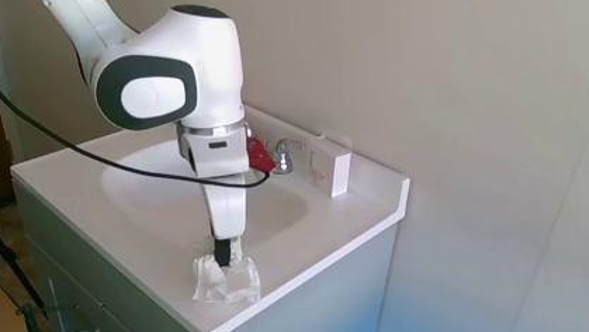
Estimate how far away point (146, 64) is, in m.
0.590
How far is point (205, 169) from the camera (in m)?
0.638
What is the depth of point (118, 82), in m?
0.587
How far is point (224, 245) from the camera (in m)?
0.766
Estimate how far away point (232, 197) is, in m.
0.652
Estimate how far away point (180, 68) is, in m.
0.604
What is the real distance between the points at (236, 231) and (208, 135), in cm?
12.0
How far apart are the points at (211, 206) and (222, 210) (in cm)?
1.4
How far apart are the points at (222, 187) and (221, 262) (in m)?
0.169
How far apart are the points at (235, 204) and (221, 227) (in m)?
0.033
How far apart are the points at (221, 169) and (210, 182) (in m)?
0.021
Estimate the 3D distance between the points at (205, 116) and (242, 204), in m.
0.114
